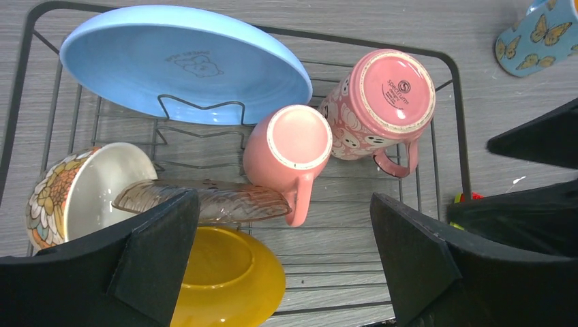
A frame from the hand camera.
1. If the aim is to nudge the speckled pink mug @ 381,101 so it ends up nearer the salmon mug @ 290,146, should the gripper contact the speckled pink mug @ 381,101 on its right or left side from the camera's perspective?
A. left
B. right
B
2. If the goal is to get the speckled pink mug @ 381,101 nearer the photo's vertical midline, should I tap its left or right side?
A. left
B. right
B
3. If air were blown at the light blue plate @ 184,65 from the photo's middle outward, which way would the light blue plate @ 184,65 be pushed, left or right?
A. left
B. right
A
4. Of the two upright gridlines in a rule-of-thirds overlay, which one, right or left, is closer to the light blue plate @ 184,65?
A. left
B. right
A
